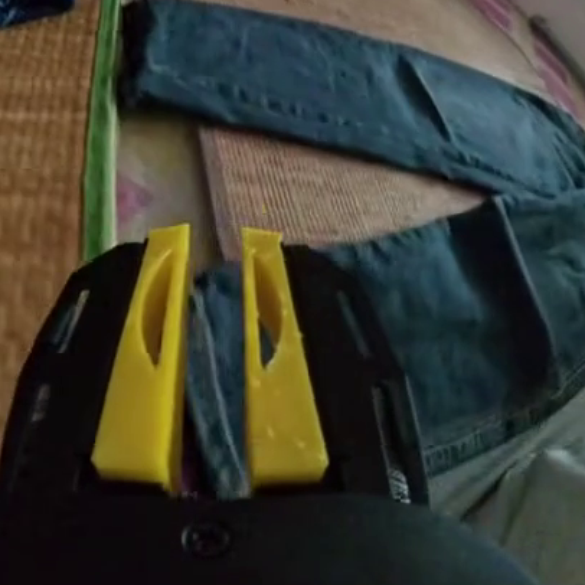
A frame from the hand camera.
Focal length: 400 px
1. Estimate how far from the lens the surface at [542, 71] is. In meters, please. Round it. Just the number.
1.00
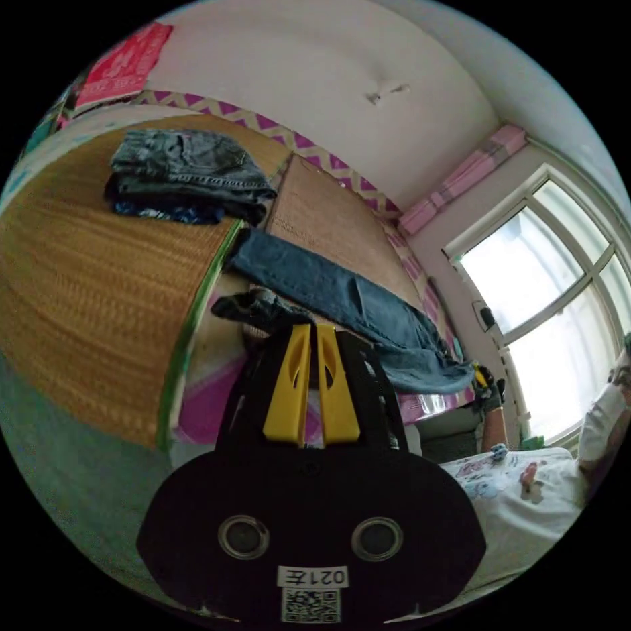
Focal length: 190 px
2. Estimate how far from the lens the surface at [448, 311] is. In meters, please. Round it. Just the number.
1.46
